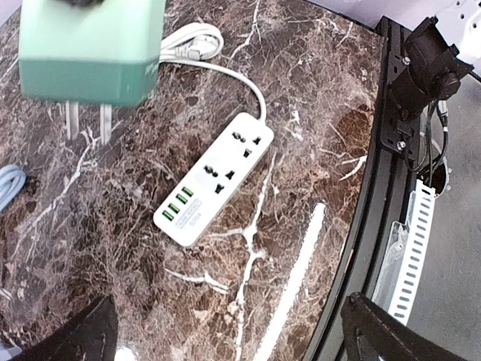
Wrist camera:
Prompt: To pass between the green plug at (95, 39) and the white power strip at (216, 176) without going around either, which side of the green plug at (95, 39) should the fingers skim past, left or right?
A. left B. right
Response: B

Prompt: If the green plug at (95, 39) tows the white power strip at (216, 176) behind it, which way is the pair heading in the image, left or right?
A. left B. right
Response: A

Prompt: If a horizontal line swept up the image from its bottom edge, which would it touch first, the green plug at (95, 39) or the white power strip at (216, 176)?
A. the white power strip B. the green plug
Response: A

